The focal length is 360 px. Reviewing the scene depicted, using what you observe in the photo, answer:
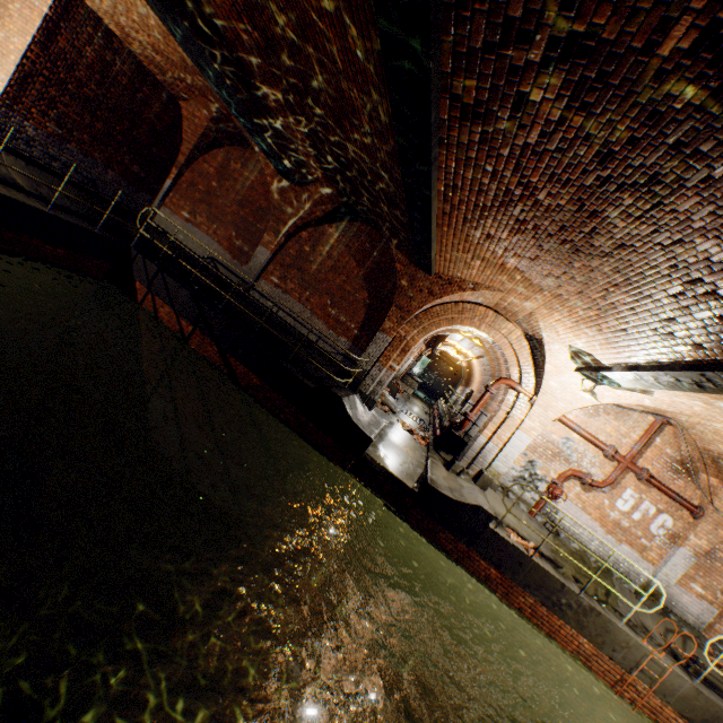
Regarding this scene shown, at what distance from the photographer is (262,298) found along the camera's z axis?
12.3m

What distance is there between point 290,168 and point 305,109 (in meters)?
3.56

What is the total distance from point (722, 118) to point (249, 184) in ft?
41.5

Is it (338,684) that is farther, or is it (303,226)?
(303,226)

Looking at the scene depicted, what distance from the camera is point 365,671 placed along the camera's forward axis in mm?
8641

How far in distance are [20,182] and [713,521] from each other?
62.8ft

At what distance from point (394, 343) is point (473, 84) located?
8.24 metres

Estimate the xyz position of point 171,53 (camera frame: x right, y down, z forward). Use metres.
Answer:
(-4.68, -7.56, 8.88)

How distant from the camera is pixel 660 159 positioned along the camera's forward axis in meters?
3.09

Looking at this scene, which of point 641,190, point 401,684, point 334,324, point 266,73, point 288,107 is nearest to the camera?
point 641,190

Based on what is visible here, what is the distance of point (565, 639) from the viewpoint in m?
8.23

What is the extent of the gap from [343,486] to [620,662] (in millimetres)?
7174

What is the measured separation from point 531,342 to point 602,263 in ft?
18.6

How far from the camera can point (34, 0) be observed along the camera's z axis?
26.7 ft

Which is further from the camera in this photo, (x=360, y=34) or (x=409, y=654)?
(x=409, y=654)

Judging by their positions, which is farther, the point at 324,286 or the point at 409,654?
the point at 324,286

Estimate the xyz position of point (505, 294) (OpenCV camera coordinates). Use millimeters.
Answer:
(3561, -1662, 8938)

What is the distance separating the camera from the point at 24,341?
386 inches

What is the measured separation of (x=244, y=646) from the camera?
785 cm

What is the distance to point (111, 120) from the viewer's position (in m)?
10.3

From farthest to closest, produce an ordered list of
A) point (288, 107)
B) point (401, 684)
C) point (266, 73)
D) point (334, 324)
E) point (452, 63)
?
point (334, 324)
point (401, 684)
point (288, 107)
point (266, 73)
point (452, 63)

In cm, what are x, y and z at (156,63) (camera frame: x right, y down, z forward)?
(-559, -812, 986)

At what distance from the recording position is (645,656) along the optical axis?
7855mm
